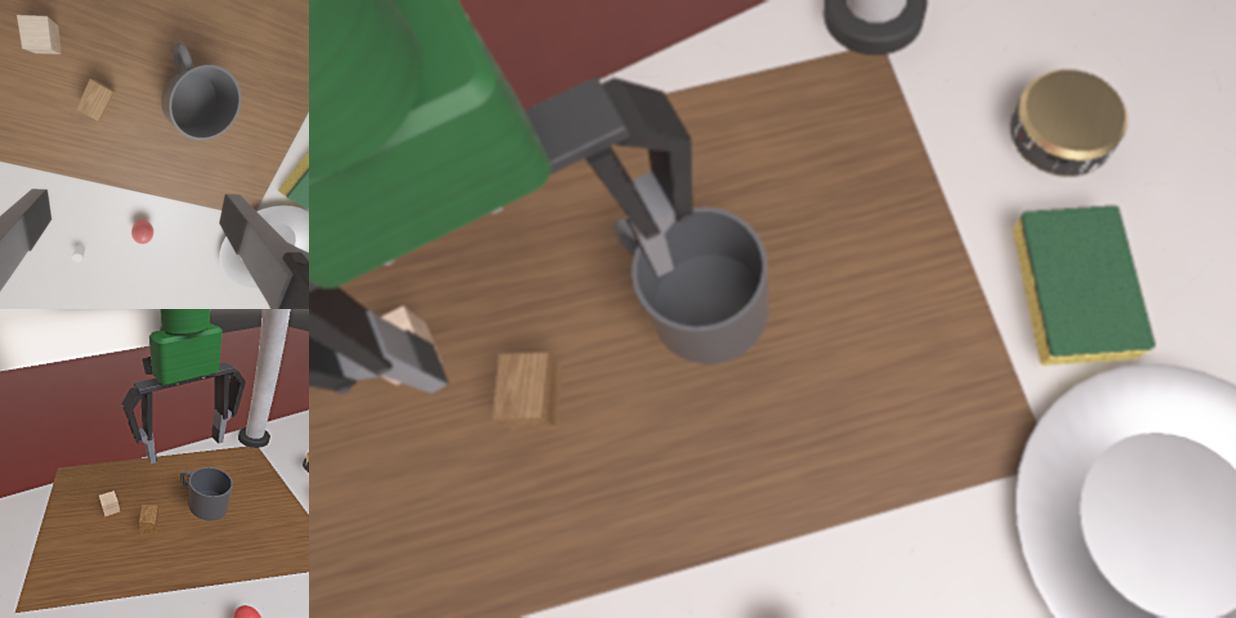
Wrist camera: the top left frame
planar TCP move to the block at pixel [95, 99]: 0.060 m left / 0.047 m up.
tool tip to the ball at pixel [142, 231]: 0.253 m.
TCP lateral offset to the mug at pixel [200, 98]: 0.097 m right.
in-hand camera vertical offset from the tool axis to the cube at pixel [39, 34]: 0.126 m up.
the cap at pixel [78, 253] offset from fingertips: 0.119 m left / 0.237 m down / 0.191 m forward.
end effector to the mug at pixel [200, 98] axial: 0.221 m.
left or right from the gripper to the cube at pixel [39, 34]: Left.
